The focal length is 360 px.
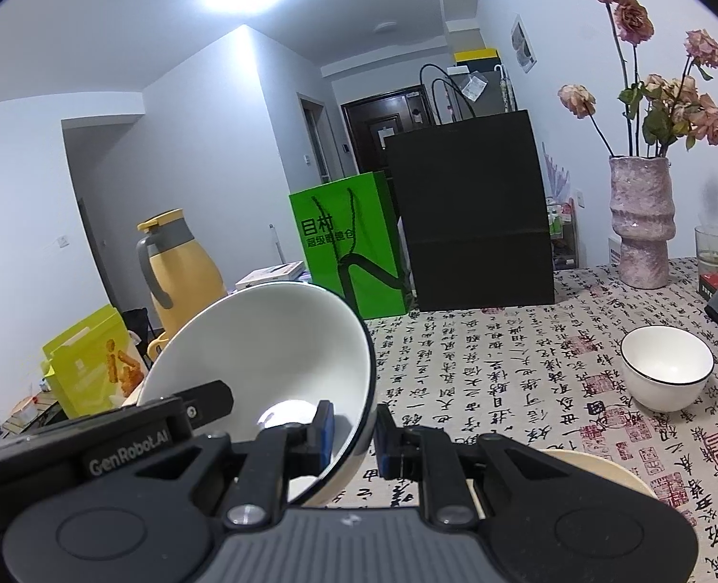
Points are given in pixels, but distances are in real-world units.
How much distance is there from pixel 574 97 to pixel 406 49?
4603mm

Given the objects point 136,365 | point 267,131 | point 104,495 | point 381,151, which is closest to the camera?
point 104,495

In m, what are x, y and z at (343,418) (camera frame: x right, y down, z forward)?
(-0.006, 0.052, 0.139)

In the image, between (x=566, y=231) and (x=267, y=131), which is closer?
(x=566, y=231)

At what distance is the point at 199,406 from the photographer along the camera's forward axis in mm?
135

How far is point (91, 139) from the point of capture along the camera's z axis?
3.139 m

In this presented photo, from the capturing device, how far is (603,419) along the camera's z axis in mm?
294

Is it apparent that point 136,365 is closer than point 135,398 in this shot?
No

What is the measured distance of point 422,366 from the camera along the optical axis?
0.500 meters

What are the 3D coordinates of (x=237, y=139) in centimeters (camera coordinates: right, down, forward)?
(-108.2, -140.2, 288.9)

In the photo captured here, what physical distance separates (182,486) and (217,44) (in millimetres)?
3760

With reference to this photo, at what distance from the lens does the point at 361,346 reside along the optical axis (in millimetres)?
130

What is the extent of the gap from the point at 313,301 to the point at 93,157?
4.846 m

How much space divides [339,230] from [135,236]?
12.564ft

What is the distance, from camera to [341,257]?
0.694 m

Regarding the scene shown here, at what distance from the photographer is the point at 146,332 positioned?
2.344 m

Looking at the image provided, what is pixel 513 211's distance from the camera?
549 mm
